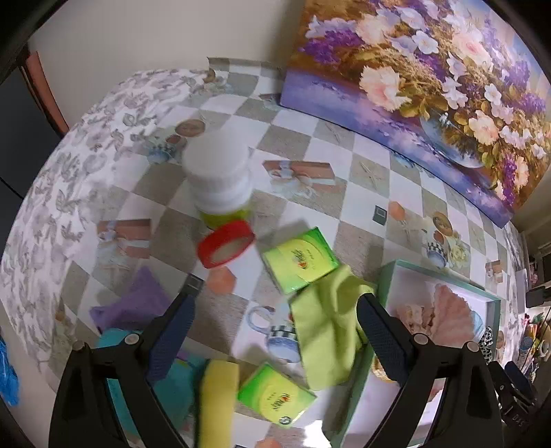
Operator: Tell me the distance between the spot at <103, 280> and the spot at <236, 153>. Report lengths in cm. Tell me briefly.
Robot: Straight-line distance, the spot at <103, 280> to the spot at <236, 153>: 21.8 centimeters.
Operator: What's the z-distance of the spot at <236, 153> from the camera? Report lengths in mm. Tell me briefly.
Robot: Along the camera's viewing axis, the spot at <236, 153> is 142 millimeters out.
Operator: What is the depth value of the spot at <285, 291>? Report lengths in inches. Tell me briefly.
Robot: From where the picture was taken, the spot at <285, 291> is about 7.5 inches away.
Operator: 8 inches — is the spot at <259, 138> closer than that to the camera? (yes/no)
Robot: No
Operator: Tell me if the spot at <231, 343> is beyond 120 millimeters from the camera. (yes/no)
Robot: Yes
